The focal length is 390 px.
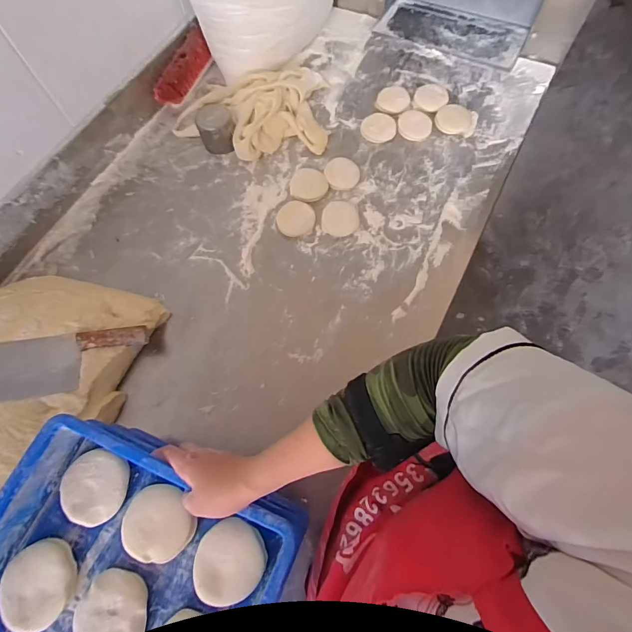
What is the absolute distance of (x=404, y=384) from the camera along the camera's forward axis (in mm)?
331

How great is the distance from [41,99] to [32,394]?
0.524 m

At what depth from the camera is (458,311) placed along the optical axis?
1512 millimetres

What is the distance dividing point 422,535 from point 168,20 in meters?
1.082

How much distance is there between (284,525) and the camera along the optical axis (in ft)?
1.256

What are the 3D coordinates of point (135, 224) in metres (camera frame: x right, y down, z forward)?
(-0.375, -0.189, 0.802)

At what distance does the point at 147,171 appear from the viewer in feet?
2.806

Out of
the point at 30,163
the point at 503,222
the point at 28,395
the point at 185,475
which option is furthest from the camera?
the point at 503,222

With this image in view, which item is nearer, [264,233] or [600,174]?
[264,233]

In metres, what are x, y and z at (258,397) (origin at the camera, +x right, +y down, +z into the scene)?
(-0.096, 0.137, 0.650)

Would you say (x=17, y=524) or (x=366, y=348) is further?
(x=366, y=348)

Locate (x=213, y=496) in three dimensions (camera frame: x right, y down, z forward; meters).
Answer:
(-0.100, 0.175, 0.375)

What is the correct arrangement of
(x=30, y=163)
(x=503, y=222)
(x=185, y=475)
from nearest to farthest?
(x=185, y=475) → (x=30, y=163) → (x=503, y=222)

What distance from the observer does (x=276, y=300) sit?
718 mm

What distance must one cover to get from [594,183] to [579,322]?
2.553 ft

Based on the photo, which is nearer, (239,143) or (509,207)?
(239,143)

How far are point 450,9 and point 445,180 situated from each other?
0.578 m

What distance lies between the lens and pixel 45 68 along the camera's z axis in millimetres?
688

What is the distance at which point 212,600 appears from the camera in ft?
1.325

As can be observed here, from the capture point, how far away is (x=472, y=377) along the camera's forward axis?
0.276m

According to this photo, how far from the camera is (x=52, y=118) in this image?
724mm

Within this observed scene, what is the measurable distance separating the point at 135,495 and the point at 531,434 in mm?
431

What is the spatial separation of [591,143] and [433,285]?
1.677 metres
